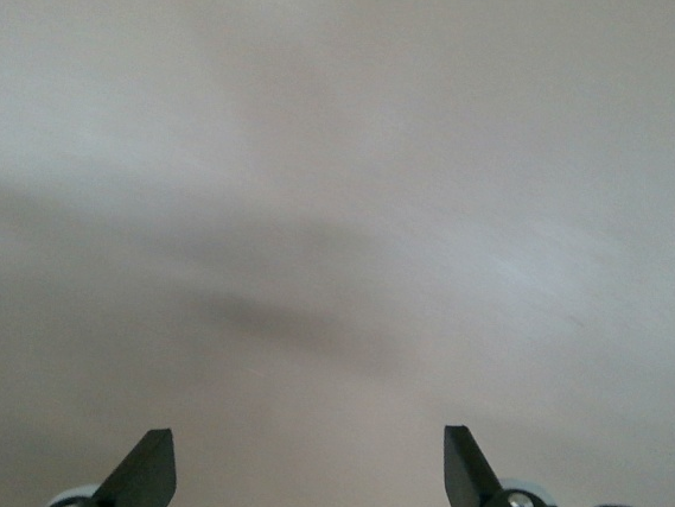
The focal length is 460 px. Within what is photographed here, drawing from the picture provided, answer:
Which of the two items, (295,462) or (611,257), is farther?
(295,462)

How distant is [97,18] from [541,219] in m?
0.35

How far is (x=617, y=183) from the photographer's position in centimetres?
31.5

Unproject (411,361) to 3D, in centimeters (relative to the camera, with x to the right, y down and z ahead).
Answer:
(5.3, 7.8, 33.0)

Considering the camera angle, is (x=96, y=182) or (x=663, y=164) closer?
(x=663, y=164)

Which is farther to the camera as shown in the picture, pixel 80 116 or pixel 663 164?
pixel 80 116

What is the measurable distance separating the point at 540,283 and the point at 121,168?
315 mm

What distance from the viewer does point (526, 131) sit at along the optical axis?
319mm

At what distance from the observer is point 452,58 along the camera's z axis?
0.32m

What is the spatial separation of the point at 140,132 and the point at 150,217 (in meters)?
0.06

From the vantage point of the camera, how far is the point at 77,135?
1.123 feet

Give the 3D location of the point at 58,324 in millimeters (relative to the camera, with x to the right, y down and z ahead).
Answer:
(-214, 55, 349)

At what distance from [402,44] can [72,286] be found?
30.1 centimetres

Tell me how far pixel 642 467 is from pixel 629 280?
0.13 m

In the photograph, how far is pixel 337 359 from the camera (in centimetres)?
33.4

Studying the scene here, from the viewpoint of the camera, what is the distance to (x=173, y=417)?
13.55 inches

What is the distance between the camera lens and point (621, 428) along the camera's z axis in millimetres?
320

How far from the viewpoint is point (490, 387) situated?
0.33 metres

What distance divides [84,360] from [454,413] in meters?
0.28

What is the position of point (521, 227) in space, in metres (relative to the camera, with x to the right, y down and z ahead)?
(0.129, -0.018, 0.321)

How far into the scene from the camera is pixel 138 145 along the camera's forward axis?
0.34 m
